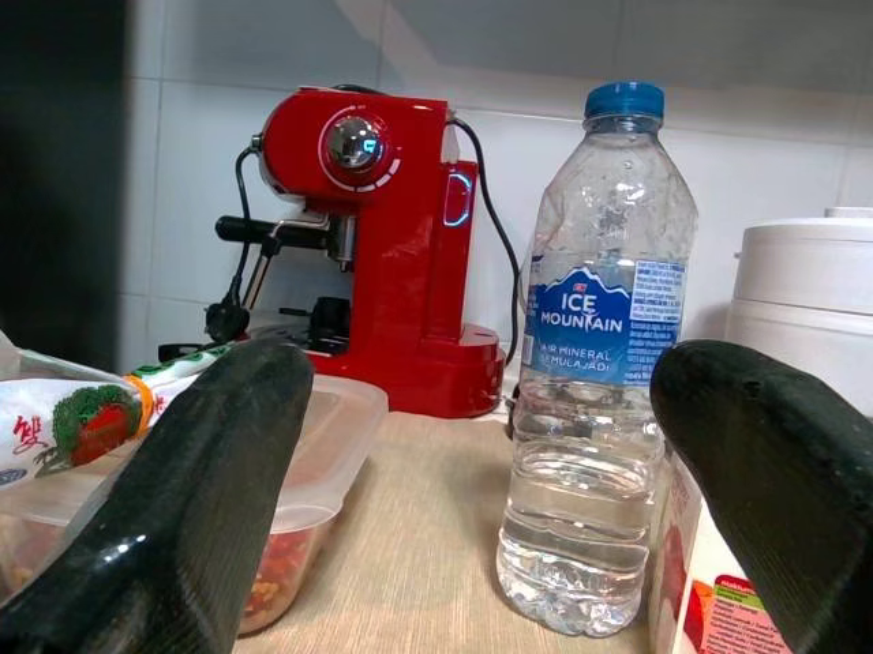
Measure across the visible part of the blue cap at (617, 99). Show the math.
Physical span ≈ 2.9 cm
Edge pixels: (587, 99), (663, 99)
Span in pixels = 663 - 587 = 76 px
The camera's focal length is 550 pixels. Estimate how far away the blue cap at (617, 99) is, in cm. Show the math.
Depth = focal length × physical span / span in pixels = 550 × 2.9 / 76 = 21.0 cm
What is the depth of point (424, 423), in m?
0.476
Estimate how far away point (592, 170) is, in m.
0.212
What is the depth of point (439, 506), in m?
0.315
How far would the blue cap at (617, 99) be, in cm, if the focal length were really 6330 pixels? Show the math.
Depth = focal length × physical span / span in pixels = 6330 × 2.9 / 76 = 241.5 cm
